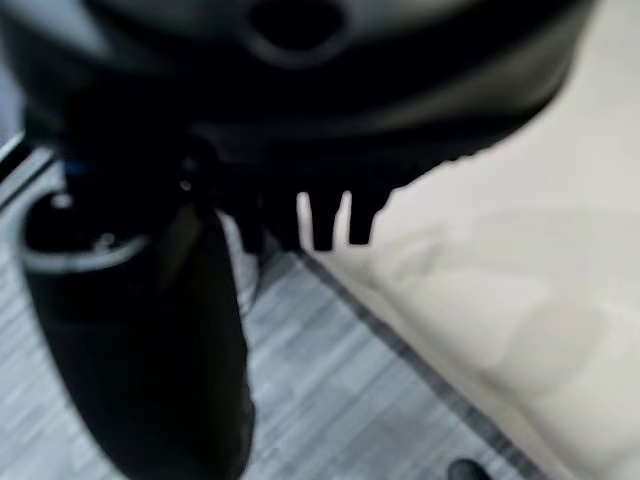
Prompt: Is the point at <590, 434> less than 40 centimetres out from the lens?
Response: yes

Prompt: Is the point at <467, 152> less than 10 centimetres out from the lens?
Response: yes

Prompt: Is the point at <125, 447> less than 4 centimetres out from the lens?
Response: no

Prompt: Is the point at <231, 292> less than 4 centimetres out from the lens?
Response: no

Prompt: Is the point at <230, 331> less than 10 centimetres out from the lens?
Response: yes

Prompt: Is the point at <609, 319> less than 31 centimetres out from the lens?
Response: yes

